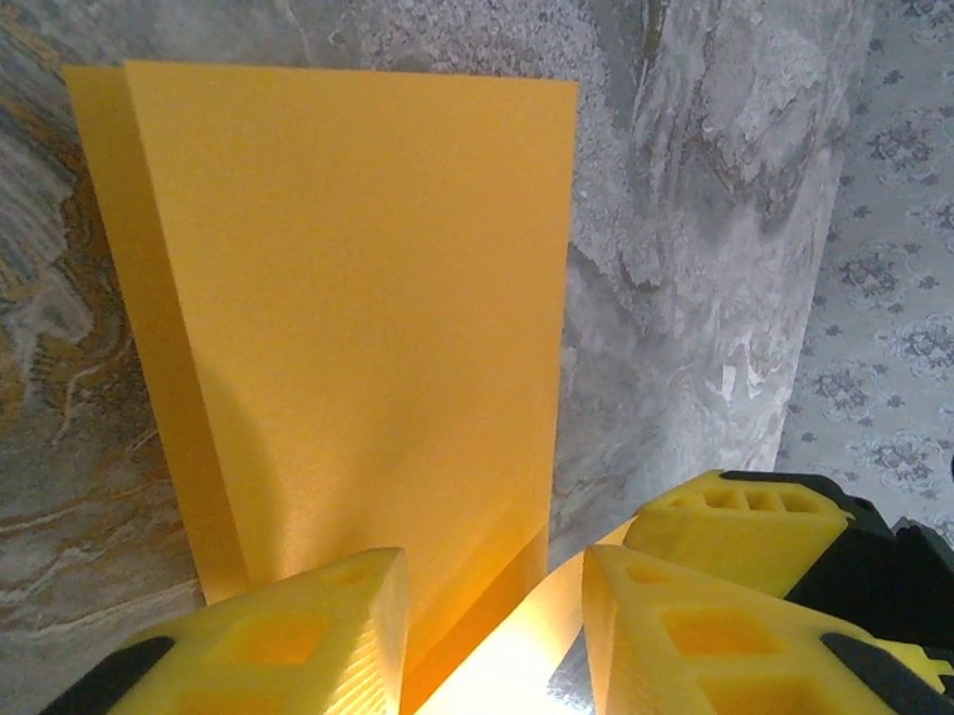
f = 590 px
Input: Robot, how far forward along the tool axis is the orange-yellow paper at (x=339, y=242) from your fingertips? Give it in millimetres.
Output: 18
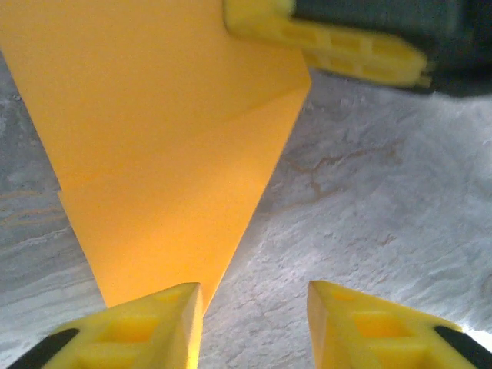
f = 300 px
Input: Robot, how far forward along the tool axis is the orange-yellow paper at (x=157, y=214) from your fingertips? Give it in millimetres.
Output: 34
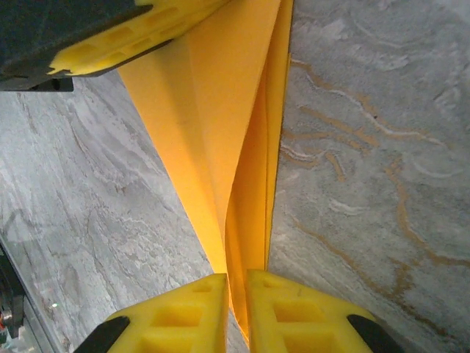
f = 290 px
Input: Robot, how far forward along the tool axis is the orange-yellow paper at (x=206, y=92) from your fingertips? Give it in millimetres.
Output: 33
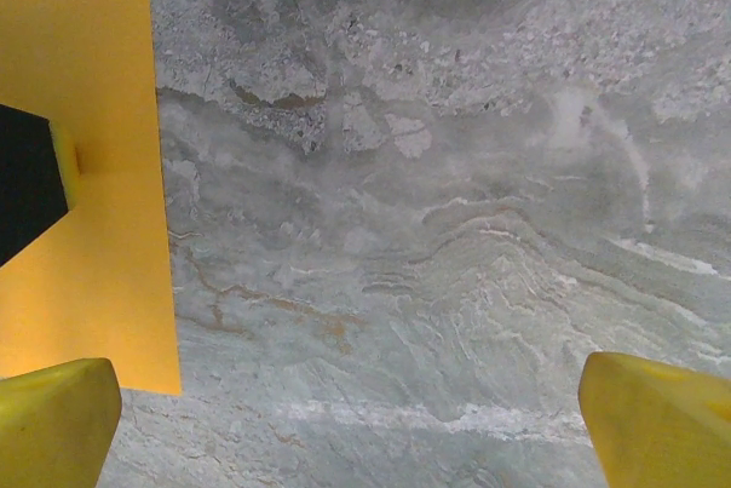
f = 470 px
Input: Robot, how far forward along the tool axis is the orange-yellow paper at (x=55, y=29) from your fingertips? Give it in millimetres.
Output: 157
